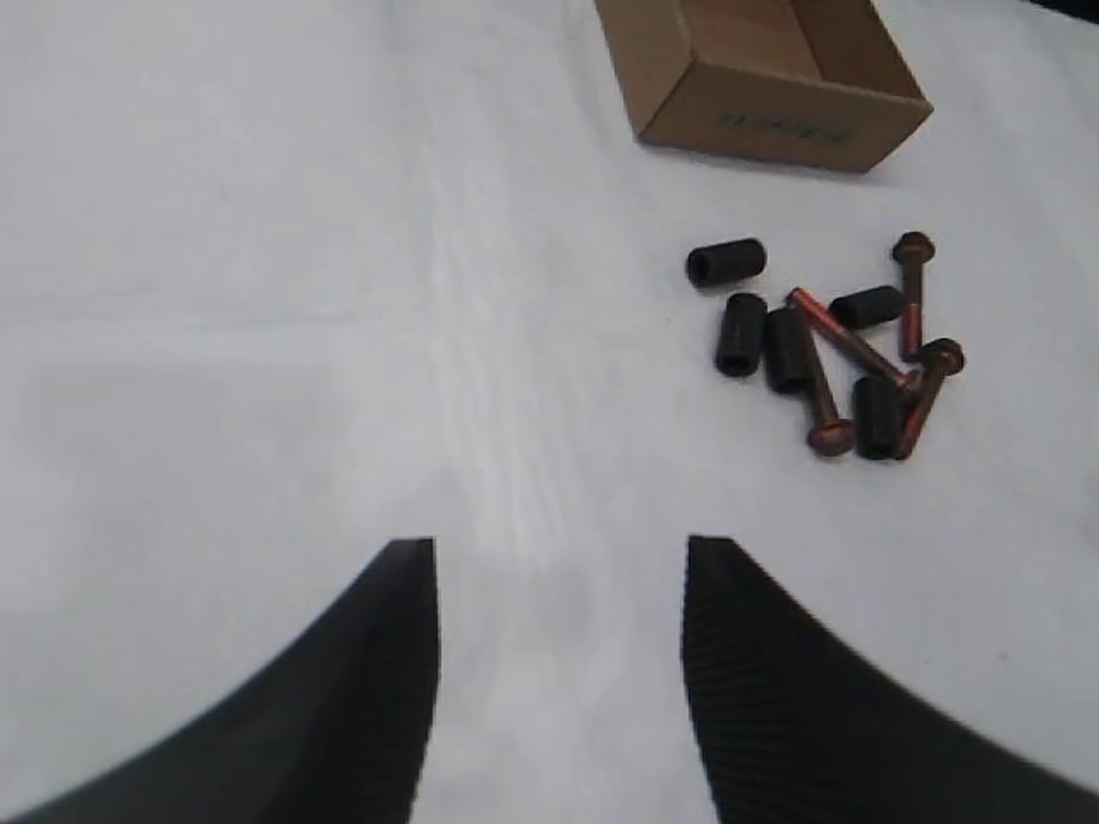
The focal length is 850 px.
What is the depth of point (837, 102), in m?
0.41
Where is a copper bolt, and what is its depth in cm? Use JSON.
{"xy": [914, 249], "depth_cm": 44.0}
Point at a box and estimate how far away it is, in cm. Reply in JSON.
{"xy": [787, 81], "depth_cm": 38.8}
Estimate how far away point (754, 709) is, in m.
0.09
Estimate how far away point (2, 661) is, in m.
0.22
